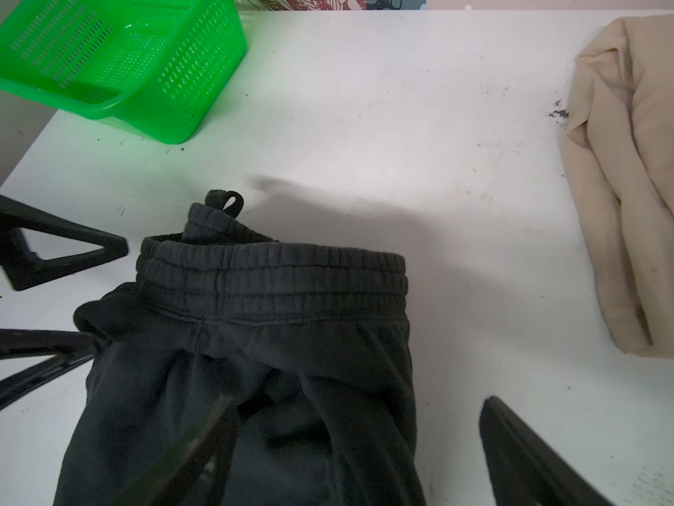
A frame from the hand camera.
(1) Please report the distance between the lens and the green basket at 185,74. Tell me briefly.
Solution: Depth: 354 millimeters.
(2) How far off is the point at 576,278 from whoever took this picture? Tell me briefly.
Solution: 215 millimeters, roughly.
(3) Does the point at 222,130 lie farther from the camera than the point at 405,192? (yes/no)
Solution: Yes.
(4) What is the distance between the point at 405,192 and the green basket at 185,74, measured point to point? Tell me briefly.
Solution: About 297 millimeters.
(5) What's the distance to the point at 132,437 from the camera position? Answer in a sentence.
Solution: Its depth is about 193 millimeters.
